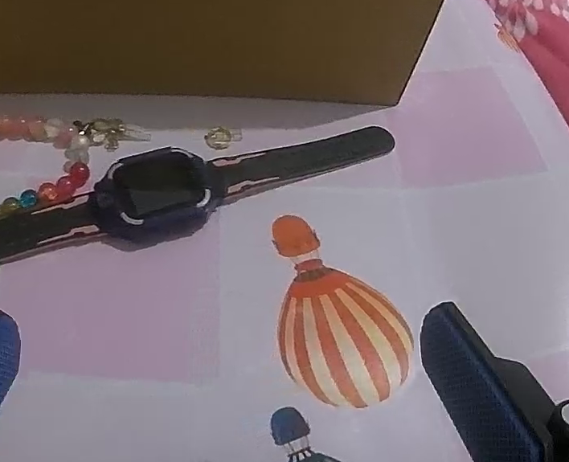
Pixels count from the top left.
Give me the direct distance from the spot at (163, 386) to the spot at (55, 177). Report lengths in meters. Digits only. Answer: 0.115
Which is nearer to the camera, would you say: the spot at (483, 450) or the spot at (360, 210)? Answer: spot at (483, 450)
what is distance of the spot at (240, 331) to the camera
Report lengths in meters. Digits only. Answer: 0.202
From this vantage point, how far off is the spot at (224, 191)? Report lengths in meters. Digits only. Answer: 0.232
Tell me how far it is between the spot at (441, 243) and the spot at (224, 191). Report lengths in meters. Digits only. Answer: 0.114
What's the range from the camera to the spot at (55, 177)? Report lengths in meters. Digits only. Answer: 0.222
